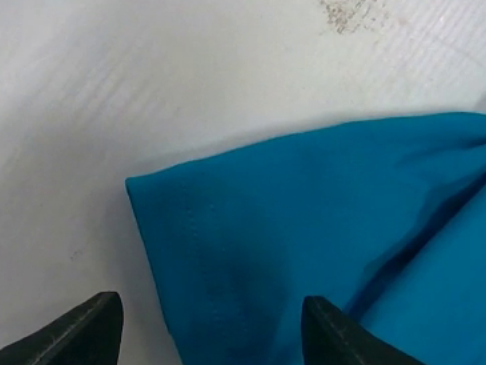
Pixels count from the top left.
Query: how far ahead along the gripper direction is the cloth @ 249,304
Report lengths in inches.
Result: 0.4 inches.
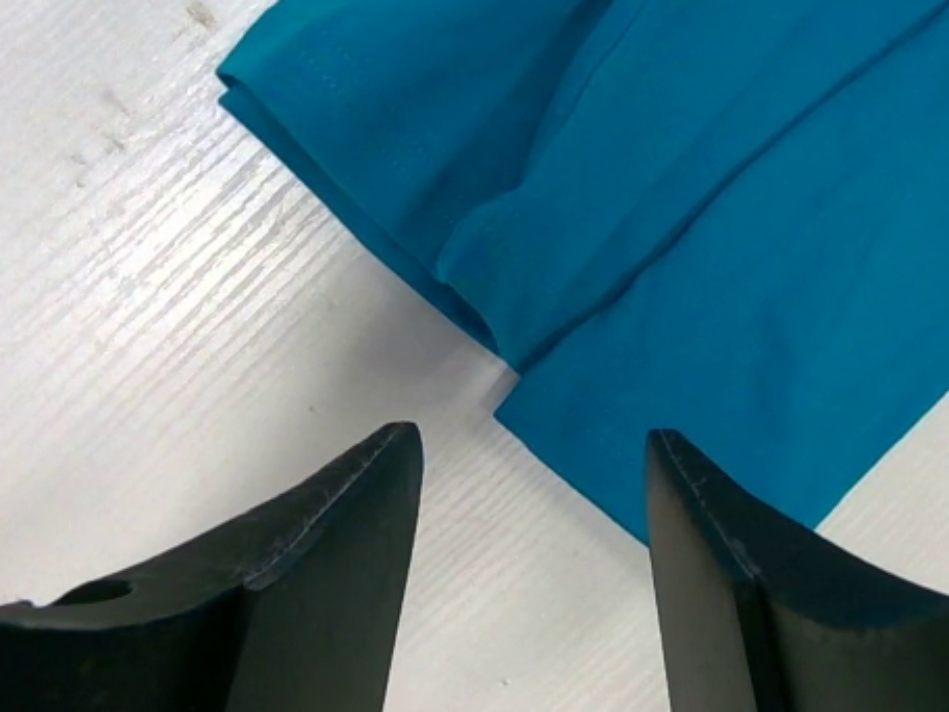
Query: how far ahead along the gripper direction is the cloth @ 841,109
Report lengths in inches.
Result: 4.5 inches.
